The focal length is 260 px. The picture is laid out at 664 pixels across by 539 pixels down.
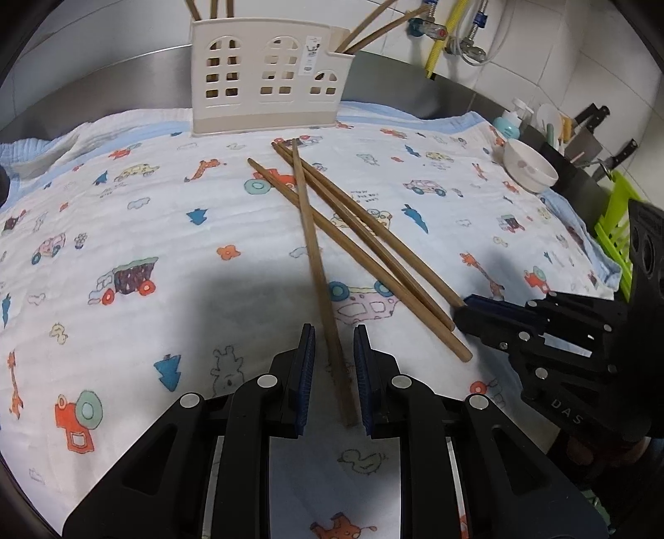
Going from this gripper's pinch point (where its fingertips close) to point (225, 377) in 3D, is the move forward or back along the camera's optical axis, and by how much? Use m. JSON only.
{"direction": "back", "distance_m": 0.026}

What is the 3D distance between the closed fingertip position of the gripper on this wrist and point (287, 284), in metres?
0.04

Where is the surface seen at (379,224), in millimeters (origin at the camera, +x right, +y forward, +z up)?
(34, 185, 32)

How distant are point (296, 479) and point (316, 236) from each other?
5.61 inches

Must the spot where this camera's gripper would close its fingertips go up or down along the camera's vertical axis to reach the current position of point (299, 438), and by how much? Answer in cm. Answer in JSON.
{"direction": "down", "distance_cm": 4.1}

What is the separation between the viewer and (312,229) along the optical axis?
0.17 metres

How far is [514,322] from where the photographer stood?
0.12 metres

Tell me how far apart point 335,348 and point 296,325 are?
0.02 meters

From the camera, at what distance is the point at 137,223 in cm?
14.5

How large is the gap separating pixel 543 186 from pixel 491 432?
49.4 cm

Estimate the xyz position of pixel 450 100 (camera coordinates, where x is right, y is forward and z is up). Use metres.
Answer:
(0.274, 0.466, 0.397)

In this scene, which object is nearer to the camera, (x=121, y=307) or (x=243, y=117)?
(x=121, y=307)

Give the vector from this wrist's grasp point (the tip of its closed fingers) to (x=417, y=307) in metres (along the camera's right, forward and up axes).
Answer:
(0.050, 0.017, 0.011)

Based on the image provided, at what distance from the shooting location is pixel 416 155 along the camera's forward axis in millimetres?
306

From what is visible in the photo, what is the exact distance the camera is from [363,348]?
0.323 ft

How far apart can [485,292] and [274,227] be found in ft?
0.54

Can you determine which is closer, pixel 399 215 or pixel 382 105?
pixel 399 215

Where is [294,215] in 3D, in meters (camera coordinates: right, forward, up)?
(-0.029, 0.181, 0.038)

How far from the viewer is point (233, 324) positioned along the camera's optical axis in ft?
0.40

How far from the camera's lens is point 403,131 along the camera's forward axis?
364 mm

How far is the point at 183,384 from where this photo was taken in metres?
0.10

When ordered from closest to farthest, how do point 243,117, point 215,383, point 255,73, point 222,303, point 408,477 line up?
point 408,477, point 215,383, point 222,303, point 255,73, point 243,117

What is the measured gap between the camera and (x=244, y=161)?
0.21 m

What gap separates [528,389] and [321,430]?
0.10 m

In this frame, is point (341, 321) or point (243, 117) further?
point (243, 117)

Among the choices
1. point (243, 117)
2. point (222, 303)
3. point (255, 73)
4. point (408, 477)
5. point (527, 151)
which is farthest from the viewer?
point (527, 151)

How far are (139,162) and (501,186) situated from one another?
489 mm
